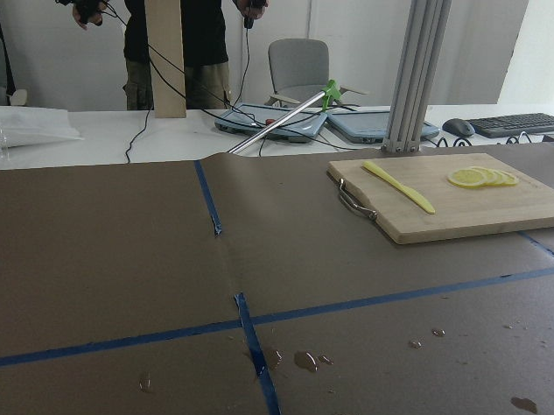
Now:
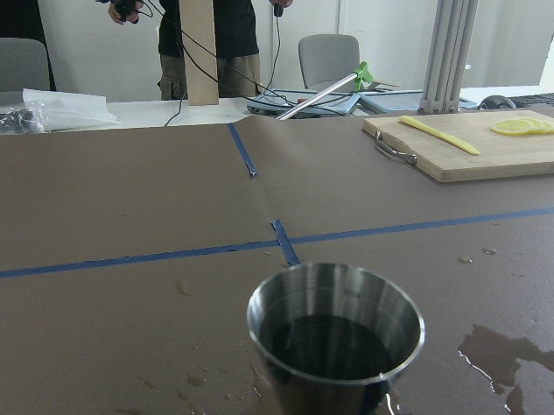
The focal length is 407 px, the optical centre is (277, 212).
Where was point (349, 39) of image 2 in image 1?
[319, 45]
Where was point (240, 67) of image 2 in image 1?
[208, 77]
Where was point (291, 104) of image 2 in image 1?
[260, 125]
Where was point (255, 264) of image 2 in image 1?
[218, 352]
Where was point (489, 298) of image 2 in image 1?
[434, 391]
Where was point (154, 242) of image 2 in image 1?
[118, 323]
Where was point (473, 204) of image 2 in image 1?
[426, 272]
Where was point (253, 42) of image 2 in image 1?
[222, 50]
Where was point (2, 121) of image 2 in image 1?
out of view
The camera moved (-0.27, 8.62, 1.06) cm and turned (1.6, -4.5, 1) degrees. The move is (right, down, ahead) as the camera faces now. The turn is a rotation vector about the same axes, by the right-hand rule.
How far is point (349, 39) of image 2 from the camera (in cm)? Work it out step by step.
Match in image 1: (319, 45)
Lens distortion: small
Without the rotation = (319, 45) rotated by (-1.6, 4.5, -1) degrees = (348, 55)
Disparity in y = 55 - 39 = 16 px
Pixels from centre = 55 - 212 = -157 px
Depth = (focal length * move down - pixels from centre * move ahead) / disparity = (407 * 8.62 - (-157) * 1.06) / 16 = (3508.34 - (-166.42)) / 16 = 3674.76 / 16 = 229.7 cm
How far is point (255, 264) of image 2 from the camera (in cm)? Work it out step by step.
Match in image 1: (218, 352)
Lens distortion: small
Without the rotation = (218, 352) rotated by (-1.6, 4.5, -1) degrees = (252, 364)
Disparity in y = 364 - 264 = 100 px
Pixels from centre = 364 - 212 = 152 px
Depth = (focal length * move down - pixels from centre * move ahead) / disparity = (407 * 8.62 - 152 * 1.06) / 100 = (3508.34 - 161.12) / 100 = 3347.22 / 100 = 33.5 cm
